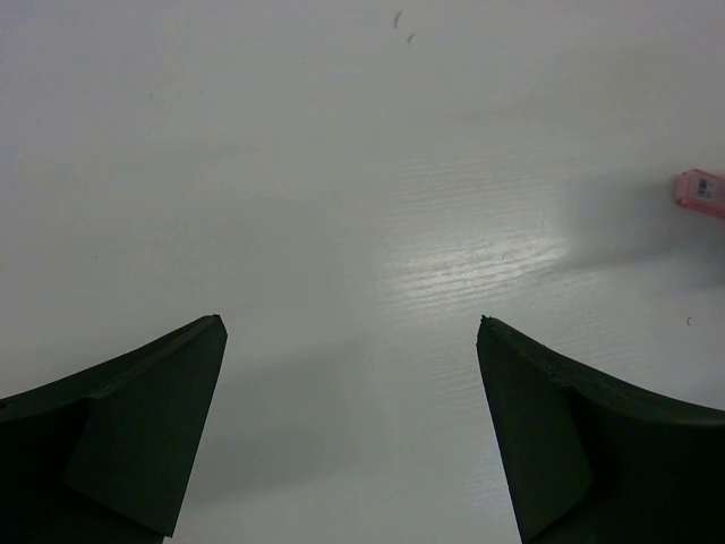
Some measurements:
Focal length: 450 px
[request] Along the viewing direction, how far away is the surface at (577, 51) in centimetres? Digits only.
[reply] 32.1
[request] Not the pixel distance, the real one: how far is the surface at (545, 99) from the surface at (155, 351) in centimetres? Digits only.
[reply] 30.9
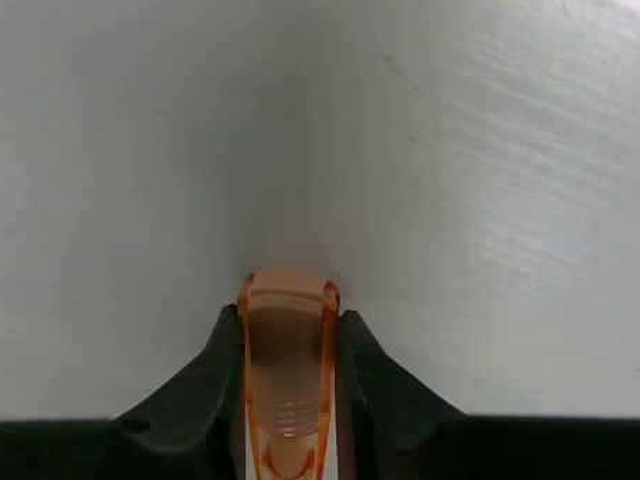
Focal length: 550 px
[request] Along the viewing direction, how far away is the surface at (247, 165) in centimetres? Digits only.
[reply] 14.6
[request] Not the pixel distance, the real one: how far is the surface at (247, 165) from the surface at (388, 343) in centimetres? Digits only.
[reply] 6.9
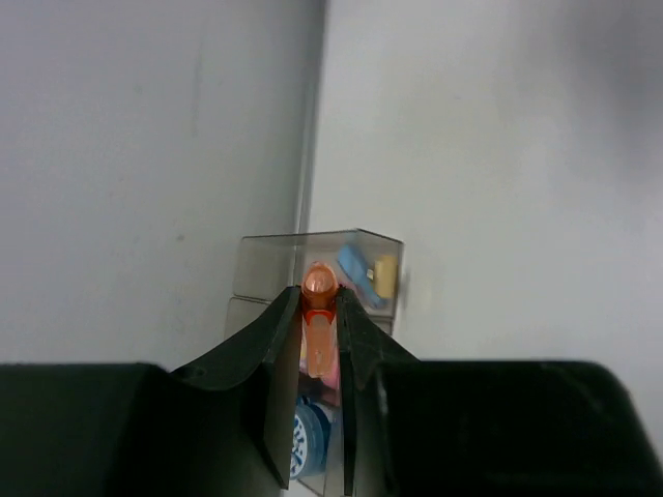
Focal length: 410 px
[request] Along the viewing direction, how far away is the surface at (353, 97) in centimetres? Digits only.
[reply] 51.5
[request] Not the pixel distance, the real one: how far is the surface at (353, 97) from the surface at (22, 69) in centimetres? Digits only.
[reply] 35.5
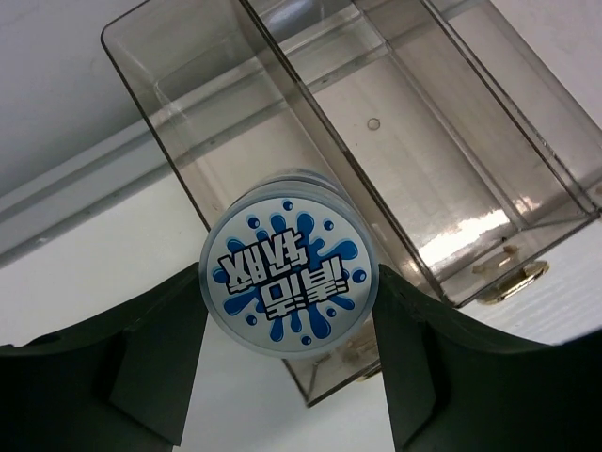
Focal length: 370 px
[request] Along the viewing direction, how far away is the surface at (137, 418) in centimetres? Digits only.
[reply] 8.4
[request] Not the pixel distance, the real one: how far is the surface at (412, 33) from the surface at (585, 120) in centimetres? Digits only.
[reply] 12.6
